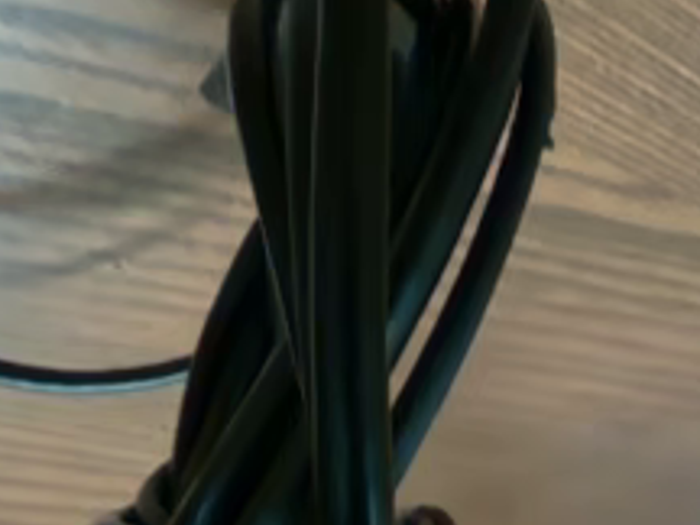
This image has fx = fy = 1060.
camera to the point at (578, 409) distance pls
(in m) Roughly 0.360 m from the viewpoint.
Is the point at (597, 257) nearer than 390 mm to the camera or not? Yes
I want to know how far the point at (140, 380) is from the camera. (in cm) Depth: 28.3 cm.
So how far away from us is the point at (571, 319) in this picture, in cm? Around 32.0 cm.
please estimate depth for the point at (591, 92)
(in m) That's 0.254 m.
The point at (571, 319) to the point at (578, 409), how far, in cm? ~5.3 cm
